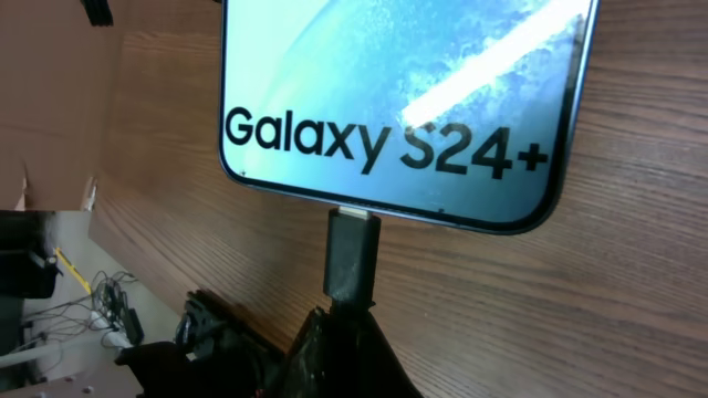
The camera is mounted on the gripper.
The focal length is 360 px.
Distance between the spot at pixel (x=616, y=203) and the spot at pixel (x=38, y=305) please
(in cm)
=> roughly 398.4 centimeters
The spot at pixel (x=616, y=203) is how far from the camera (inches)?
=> roughly 10.2 inches
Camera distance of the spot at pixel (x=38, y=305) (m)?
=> roughly 2.955 meters
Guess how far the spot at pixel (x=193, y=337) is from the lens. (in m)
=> roughly 0.471 meters
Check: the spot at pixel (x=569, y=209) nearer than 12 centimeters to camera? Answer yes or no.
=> no
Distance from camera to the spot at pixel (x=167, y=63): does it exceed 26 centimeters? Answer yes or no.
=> yes
